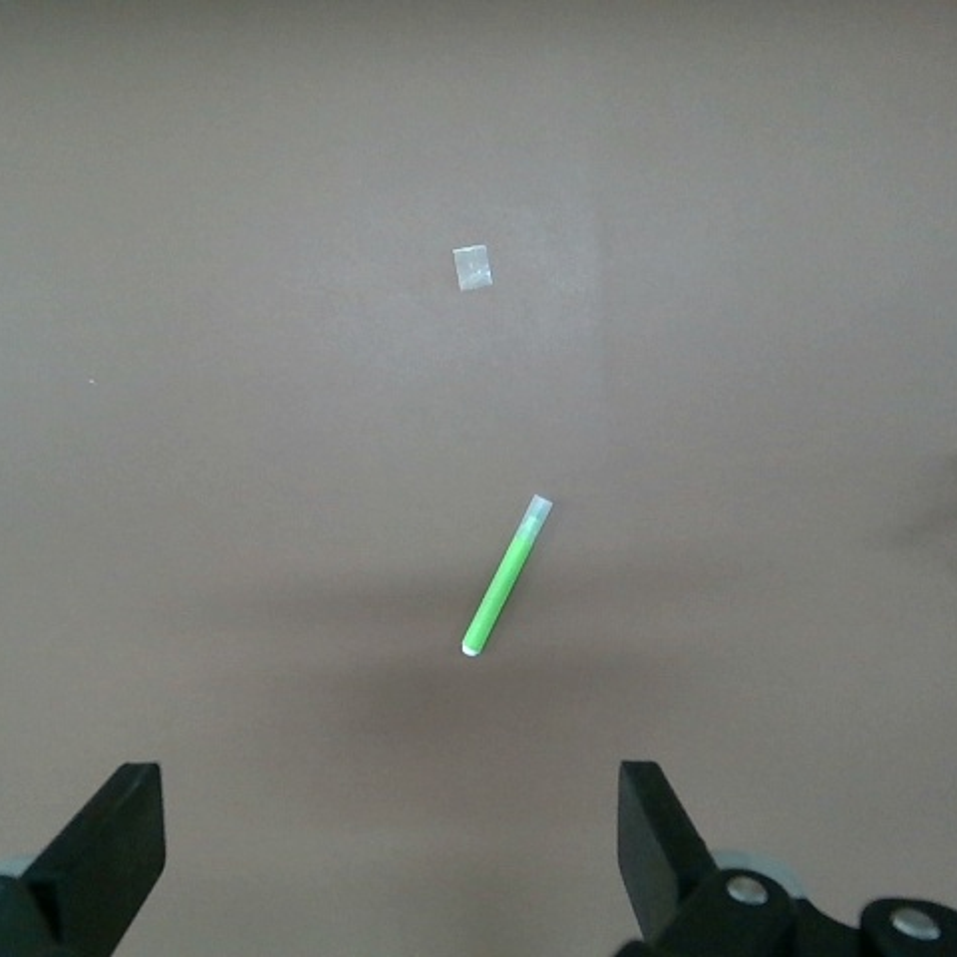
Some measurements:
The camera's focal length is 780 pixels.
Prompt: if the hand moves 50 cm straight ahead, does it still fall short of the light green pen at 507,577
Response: No

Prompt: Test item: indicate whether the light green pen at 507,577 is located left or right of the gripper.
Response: right

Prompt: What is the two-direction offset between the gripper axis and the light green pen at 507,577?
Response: 5.9 cm to the right, 4.0 cm down

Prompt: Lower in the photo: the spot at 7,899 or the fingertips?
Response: The spot at 7,899

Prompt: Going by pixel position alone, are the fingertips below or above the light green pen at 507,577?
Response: Below

